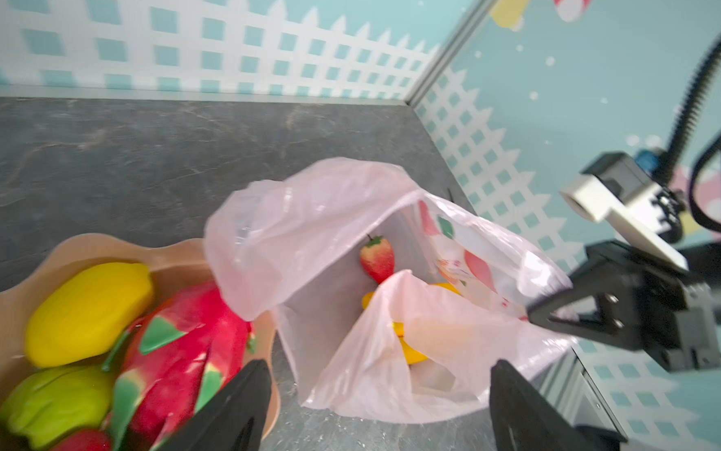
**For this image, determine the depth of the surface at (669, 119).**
That's 43.9 centimetres.

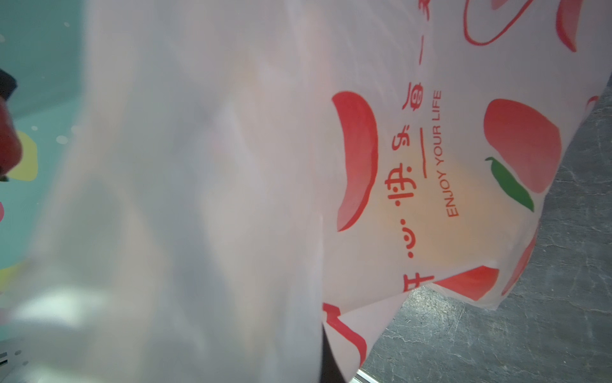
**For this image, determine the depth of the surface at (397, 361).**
That's 31.2 centimetres.

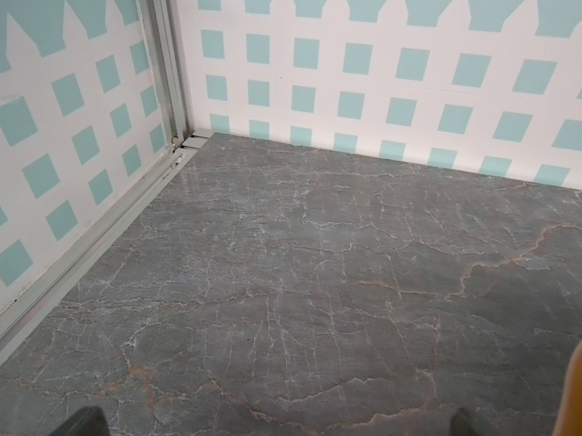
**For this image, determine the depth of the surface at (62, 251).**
That's 34.6 centimetres.

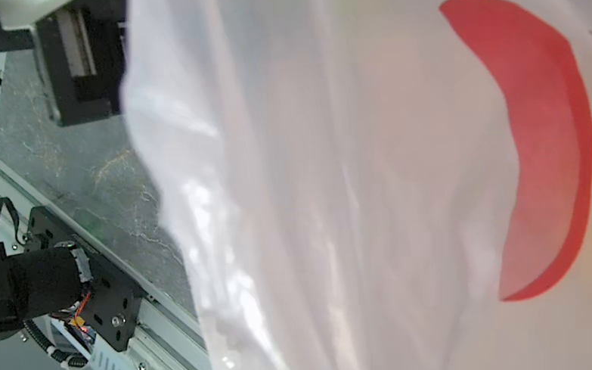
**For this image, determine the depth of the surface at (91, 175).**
That's 59.6 centimetres.

